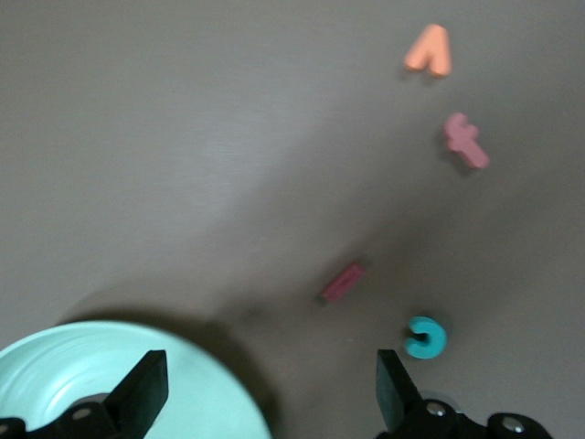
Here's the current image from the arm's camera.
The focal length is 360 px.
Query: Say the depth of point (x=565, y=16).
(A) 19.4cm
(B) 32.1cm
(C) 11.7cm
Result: A
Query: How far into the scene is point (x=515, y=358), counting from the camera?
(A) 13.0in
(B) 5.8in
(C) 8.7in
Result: C
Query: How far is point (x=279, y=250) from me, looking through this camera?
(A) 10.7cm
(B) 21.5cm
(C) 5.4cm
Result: B
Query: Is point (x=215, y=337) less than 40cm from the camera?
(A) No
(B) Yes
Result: B
